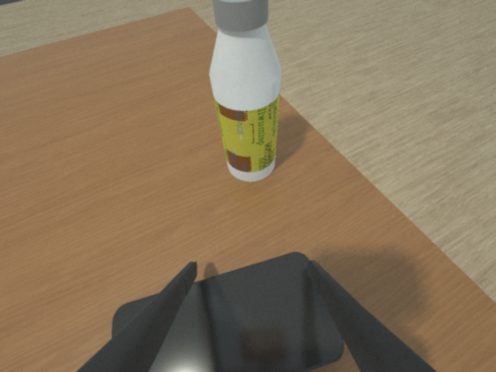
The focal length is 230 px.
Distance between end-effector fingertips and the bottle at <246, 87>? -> The bottle at <246, 87> lies roughly 11.8 cm from the fingertips.
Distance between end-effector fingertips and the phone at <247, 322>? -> The phone at <247, 322> lies roughly 3.4 cm from the fingertips.
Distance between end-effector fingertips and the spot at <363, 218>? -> The spot at <363, 218> lies roughly 10.6 cm from the fingertips.
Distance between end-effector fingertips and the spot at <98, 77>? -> The spot at <98, 77> lies roughly 35.8 cm from the fingertips.
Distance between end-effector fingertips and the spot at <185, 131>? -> The spot at <185, 131> lies roughly 17.6 cm from the fingertips.
